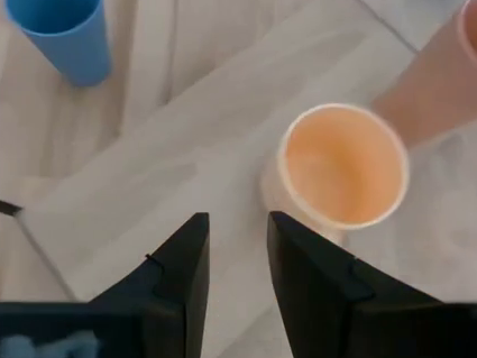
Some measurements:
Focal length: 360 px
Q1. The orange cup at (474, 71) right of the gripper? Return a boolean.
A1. True

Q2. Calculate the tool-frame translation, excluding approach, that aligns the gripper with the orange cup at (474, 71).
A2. Right 6.3 in, up 1.2 in.

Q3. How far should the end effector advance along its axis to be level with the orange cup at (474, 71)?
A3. Roughly 5.4 in.

